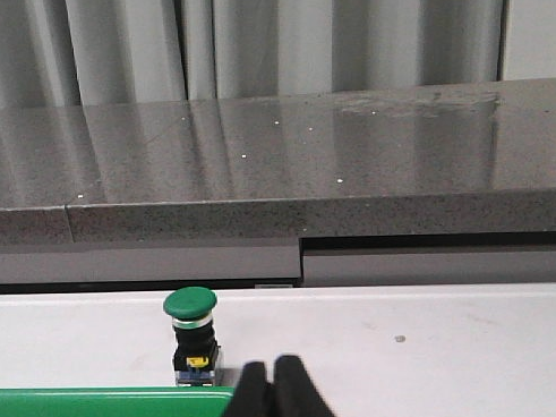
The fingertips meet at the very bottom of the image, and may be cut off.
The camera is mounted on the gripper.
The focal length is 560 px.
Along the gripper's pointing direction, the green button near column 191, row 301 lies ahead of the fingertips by 26.1 centimeters.
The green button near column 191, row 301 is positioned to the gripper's left.
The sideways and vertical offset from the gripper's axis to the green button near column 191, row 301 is 5.9 centimeters to the left and 10.4 centimeters down.
